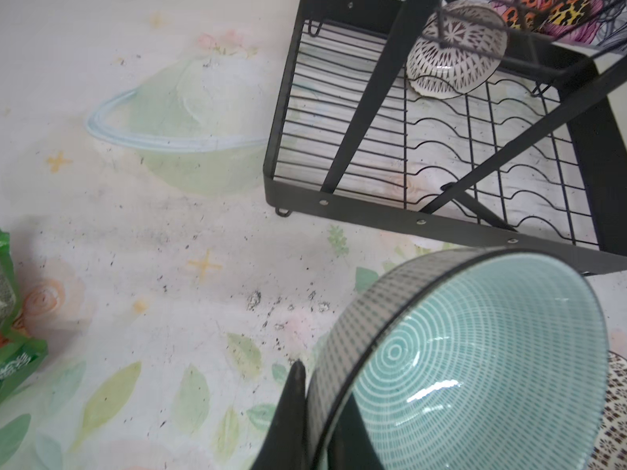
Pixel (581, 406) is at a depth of 0.102 metres.
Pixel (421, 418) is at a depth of 0.123 metres.
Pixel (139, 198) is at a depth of 0.280 metres.
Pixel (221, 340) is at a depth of 0.252 metres.
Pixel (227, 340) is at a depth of 0.253 metres.
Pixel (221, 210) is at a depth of 0.288 metres.
